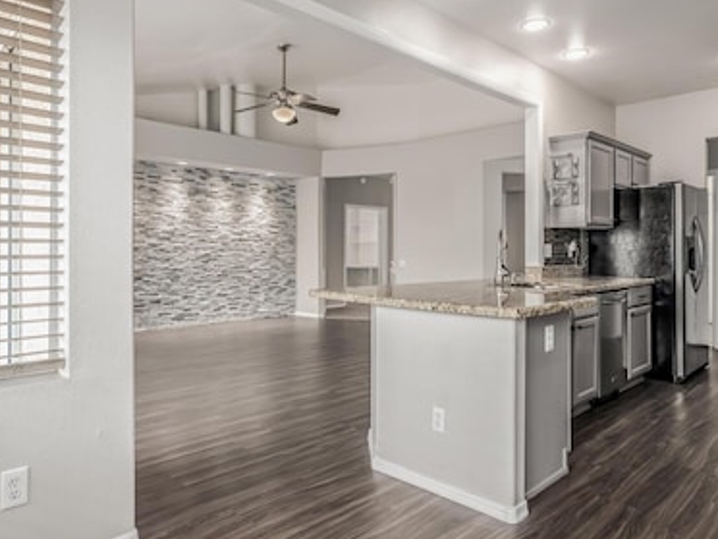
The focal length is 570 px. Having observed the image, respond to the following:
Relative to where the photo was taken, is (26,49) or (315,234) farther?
(315,234)

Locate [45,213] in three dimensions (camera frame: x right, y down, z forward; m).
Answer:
(-1.14, -0.21, 2.03)

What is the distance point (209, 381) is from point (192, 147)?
156 inches

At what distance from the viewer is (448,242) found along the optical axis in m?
8.17

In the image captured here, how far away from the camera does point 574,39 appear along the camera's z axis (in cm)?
424

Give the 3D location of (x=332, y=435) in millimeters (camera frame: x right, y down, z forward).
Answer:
(-167, 1044, 3600)

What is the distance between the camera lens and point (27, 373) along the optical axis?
1.92 meters

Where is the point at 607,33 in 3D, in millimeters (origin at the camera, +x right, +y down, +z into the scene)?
(1793, -1708, 4119)

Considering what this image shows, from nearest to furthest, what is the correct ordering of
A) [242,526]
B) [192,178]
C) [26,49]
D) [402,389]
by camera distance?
[26,49], [242,526], [402,389], [192,178]

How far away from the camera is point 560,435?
299 cm

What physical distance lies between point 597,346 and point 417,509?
2.17 m

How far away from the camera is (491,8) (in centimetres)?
371

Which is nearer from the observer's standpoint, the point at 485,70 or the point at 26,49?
the point at 26,49

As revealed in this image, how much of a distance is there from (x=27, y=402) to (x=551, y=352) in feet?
7.47

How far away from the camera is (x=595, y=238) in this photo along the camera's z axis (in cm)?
550

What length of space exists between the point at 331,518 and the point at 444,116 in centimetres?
669

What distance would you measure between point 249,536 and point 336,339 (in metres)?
5.02

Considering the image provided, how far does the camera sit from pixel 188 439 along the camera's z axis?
3480 millimetres

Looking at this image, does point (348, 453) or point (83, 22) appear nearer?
point (83, 22)

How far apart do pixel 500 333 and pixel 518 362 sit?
0.14 m

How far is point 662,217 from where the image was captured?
16.4 ft

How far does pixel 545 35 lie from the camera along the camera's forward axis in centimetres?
418

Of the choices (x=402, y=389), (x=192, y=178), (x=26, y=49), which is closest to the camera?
(x=26, y=49)
